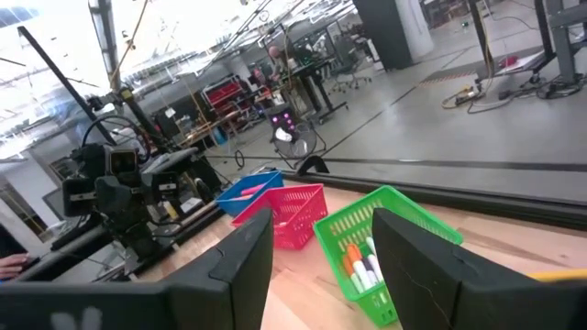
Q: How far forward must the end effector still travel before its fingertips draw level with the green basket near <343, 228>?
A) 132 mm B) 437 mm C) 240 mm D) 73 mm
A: C) 240 mm
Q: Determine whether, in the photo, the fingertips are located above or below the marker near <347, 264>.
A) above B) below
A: A) above
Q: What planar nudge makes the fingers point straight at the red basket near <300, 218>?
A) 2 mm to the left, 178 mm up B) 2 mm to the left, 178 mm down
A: B) 2 mm to the left, 178 mm down
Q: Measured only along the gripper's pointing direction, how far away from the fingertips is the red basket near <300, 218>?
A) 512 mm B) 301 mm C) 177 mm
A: B) 301 mm
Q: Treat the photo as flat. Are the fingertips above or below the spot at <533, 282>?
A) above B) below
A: A) above
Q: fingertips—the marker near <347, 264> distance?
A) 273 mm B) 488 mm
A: A) 273 mm
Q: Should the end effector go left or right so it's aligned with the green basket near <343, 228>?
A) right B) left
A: A) right
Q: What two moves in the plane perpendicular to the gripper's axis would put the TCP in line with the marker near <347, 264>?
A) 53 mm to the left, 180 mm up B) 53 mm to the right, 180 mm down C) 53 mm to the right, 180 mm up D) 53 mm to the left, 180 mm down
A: B) 53 mm to the right, 180 mm down
